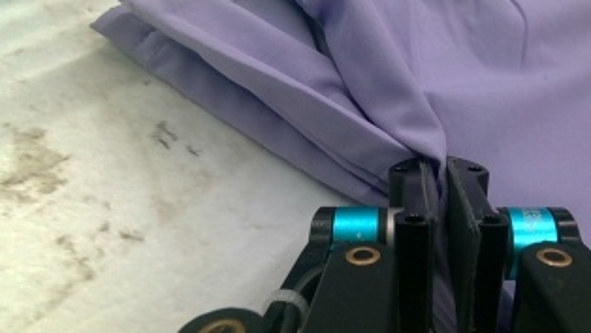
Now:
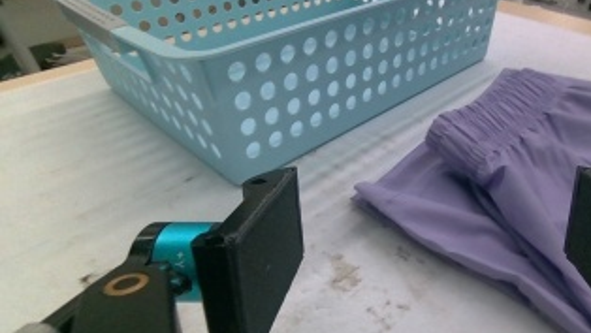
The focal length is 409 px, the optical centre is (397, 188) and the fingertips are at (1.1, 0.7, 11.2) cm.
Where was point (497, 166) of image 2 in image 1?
out of view
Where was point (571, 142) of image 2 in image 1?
out of view
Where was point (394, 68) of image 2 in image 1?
out of view
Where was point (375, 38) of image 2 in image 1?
out of view
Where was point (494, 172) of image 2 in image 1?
out of view
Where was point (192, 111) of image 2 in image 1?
out of view
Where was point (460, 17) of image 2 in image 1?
out of view
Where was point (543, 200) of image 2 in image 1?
[413, 55]
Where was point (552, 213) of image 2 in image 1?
[425, 79]
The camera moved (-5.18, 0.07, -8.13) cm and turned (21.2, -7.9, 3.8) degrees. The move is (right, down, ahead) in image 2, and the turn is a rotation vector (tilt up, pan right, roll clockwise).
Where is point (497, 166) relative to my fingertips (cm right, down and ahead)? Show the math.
Same point in image 1: out of view, so can't triangulate
Estimated depth ≈ 20.4 cm
Right of the camera = (x − centre x) × depth / focal length = (497 − 397) × 20.4 / 409 = 5.0 cm
Down from the camera = (y − centre y) × depth / focal length = (166 − 188) × 20.4 / 409 = -1.1 cm
Offset = (right, down, depth) − fingertips = (5.0, -1.1, 20.4) − (1.1, 0.7, 11.2) = (3.9, -1.8, 9.2) cm
Would the fingertips close on that exact spot? no
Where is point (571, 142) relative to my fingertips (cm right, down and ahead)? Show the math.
Same point in image 1: out of view, so can't triangulate
Estimated depth ≈ 25.4 cm
Right of the camera = (x − centre x) × depth / focal length = (571 − 397) × 25.4 / 409 = 10.8 cm
Down from the camera = (y − centre y) × depth / focal length = (142 − 188) × 25.4 / 409 = -2.9 cm
Offset = (right, down, depth) − fingertips = (10.8, -2.9, 25.4) − (1.1, 0.7, 11.2) = (9.7, -3.6, 14.2) cm
Would the fingertips close on that exact spot? no
